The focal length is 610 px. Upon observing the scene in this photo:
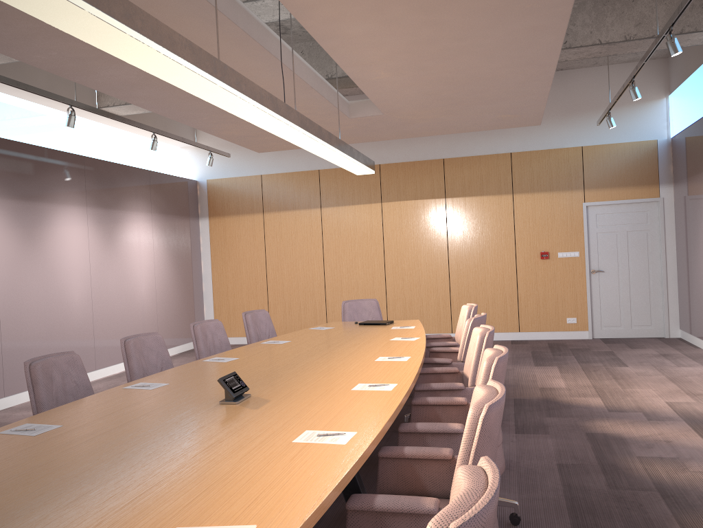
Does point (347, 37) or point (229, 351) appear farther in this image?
point (229, 351)

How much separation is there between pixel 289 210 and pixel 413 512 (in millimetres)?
8991

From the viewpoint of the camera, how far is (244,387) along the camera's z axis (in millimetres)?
3345

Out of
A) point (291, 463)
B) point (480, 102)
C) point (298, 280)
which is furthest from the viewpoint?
point (298, 280)

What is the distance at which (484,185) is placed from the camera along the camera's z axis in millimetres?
9973

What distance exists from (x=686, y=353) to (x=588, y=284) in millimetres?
1933

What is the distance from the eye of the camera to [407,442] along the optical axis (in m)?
3.11

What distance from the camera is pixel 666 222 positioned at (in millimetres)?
9317

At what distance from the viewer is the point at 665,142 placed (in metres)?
9.30

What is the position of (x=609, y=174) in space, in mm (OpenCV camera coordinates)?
(4030, -1397, 9492)

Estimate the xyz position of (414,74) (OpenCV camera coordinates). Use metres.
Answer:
(0.56, -1.70, 5.46)

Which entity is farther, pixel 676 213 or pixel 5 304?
pixel 676 213

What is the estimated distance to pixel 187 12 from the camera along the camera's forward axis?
12.7ft

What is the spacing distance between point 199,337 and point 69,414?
2434mm

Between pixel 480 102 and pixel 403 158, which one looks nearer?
pixel 480 102

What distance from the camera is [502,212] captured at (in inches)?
390

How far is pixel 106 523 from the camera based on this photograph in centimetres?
179

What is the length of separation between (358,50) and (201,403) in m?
2.95

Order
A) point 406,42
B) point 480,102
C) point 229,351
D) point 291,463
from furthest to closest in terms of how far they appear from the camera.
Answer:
point 480,102
point 229,351
point 406,42
point 291,463

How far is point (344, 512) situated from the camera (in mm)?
3570

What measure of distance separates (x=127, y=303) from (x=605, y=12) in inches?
291

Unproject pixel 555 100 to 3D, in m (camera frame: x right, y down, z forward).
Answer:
(3.23, -2.59, 9.67)

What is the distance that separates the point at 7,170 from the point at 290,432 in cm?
597
